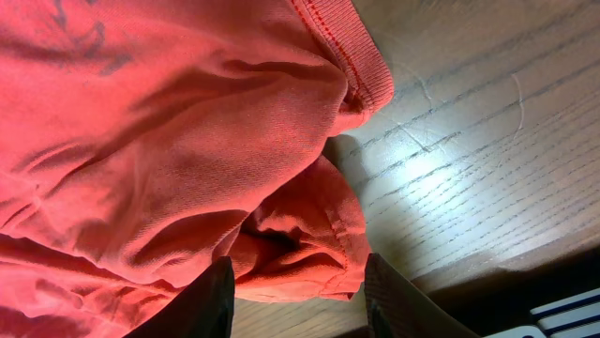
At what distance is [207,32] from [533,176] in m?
0.183

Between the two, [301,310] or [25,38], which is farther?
[301,310]

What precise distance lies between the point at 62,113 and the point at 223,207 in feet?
0.349

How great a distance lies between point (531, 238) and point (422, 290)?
0.079 meters

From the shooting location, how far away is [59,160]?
0.570 ft

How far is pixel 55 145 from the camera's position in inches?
6.73

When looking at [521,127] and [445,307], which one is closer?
[521,127]

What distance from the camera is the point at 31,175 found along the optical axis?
0.177 meters

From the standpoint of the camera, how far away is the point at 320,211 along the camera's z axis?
0.502ft

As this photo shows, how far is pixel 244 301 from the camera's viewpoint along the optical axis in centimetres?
24.9

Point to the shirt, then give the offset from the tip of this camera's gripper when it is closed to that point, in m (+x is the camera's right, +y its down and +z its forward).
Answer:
[170, 141], offset (-0.059, -0.047, 0.047)

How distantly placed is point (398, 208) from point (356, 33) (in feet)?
0.342

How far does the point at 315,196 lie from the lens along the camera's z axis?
0.155 meters

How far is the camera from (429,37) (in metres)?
0.134

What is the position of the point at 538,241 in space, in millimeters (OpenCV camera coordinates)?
(150, 46, 187)

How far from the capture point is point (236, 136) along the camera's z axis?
136mm

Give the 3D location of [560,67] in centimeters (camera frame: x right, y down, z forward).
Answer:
(11.8, -4.5, 13.5)

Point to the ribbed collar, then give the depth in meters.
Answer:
[361,66], 0.140 meters
